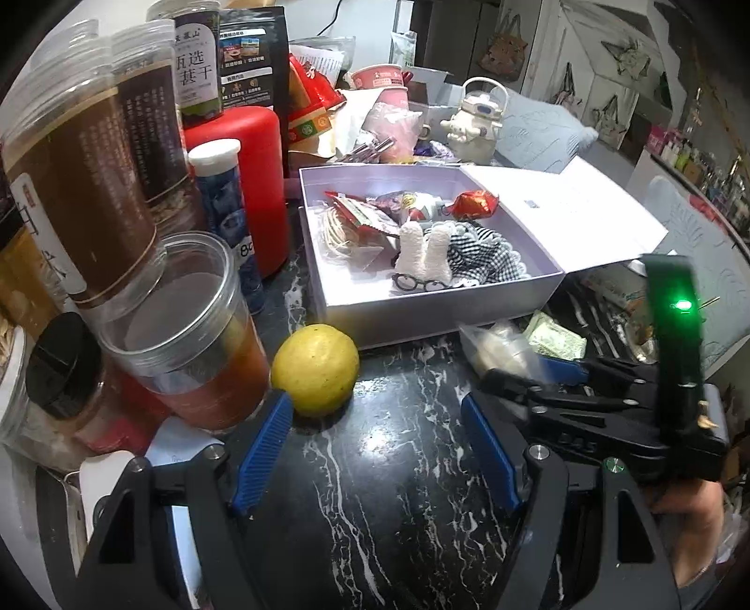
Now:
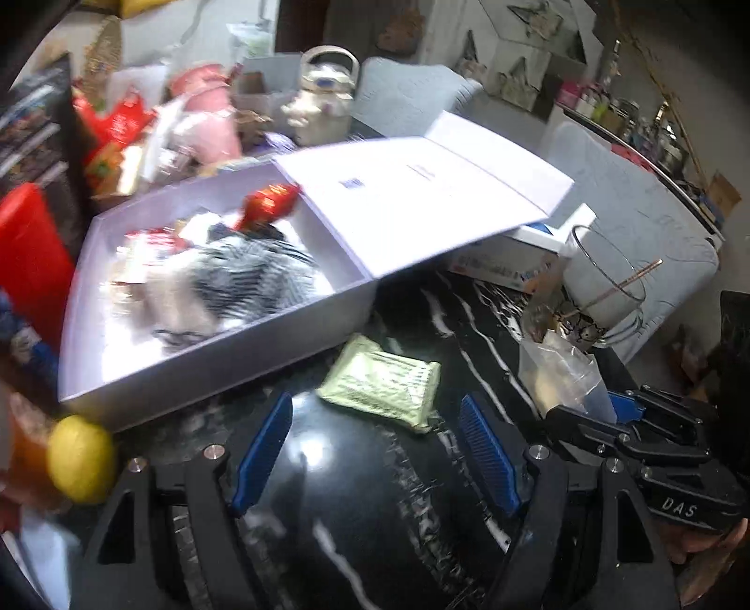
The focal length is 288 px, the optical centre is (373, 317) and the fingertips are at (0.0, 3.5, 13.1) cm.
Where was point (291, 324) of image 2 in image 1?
[507, 292]
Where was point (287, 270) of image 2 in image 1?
[509, 254]
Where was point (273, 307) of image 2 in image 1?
[495, 277]
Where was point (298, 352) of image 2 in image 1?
[507, 313]
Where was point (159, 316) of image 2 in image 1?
[405, 262]
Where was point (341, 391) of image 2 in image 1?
[535, 344]
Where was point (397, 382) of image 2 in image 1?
[566, 346]
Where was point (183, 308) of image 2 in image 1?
[435, 261]
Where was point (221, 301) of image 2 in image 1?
[462, 264]
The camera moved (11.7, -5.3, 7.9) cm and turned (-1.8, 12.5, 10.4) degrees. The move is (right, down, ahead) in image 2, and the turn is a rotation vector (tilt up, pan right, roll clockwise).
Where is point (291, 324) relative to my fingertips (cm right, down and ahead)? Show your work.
In image 1: (507, 292)
Lens distortion: too large to triangulate
Depth ≈ 16.5 cm
Right of the camera = (x - centre x) · depth / focal length = (291 - 373) · 16.5 / 288 = -4.7 cm
Down from the camera = (y - centre y) · depth / focal length = (324 - 317) · 16.5 / 288 = 0.4 cm
From the fingertips = (right, down, depth) - fingertips = (-4.7, 0.4, 16.5) - (0.0, 3.5, 13.1) = (-4.7, -3.1, 3.4) cm
If I closed now, would that point be between the fingertips? no
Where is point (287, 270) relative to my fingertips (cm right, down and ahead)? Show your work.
In image 1: (509, 254)
Lens distortion: too large to triangulate
Depth ≈ 18.7 cm
Right of the camera ≈ -5.8 cm
Down from the camera ≈ -3.1 cm
From the fingertips = (right, down, depth) - fingertips = (-5.8, -3.1, 18.7) - (0.0, 3.5, 13.1) = (-5.8, -6.6, 5.6) cm
If I closed now, would that point be between the fingertips? no
